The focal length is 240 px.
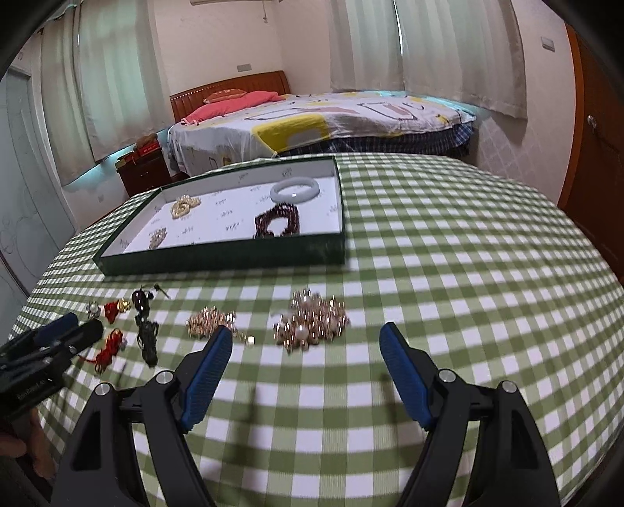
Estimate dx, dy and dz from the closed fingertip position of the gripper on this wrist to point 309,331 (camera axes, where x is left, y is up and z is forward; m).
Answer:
(-0.003, -0.005, 0.024)

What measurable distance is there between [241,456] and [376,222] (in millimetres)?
246

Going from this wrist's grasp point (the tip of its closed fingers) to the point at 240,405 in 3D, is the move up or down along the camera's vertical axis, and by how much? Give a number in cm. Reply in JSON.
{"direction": "down", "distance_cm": 5.0}

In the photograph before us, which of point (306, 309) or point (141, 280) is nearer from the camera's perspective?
point (306, 309)

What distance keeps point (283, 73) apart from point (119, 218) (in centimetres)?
280.1

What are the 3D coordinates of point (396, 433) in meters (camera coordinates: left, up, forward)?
(-0.052, -0.092, 0.103)

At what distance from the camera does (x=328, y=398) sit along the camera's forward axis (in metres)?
0.13

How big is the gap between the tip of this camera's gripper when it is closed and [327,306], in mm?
41

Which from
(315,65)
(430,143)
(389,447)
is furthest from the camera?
(315,65)

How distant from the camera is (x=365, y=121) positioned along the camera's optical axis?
65.2cm

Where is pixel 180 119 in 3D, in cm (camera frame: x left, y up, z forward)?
(122.7, 147.7, 180.4)

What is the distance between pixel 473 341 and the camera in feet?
0.44

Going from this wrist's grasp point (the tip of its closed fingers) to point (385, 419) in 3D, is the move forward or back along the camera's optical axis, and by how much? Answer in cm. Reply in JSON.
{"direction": "back", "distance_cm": 1.9}

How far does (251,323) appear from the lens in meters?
0.17

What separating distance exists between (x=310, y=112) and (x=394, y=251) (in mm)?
646

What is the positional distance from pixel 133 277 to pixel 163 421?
0.26 m

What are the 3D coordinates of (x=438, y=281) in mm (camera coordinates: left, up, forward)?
(-113, -12, 178)

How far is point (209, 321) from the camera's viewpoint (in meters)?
0.17

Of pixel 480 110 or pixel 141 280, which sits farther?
pixel 480 110

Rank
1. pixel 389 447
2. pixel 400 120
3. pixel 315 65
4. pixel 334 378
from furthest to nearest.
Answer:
pixel 315 65 → pixel 400 120 → pixel 334 378 → pixel 389 447

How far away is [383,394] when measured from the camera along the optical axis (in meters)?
0.12

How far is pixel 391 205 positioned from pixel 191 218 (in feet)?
0.92

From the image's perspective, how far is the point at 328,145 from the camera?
24.18 inches

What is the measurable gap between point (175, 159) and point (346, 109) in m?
1.87

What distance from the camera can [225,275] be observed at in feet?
0.72

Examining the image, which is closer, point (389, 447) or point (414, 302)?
point (389, 447)

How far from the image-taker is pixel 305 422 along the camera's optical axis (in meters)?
0.12
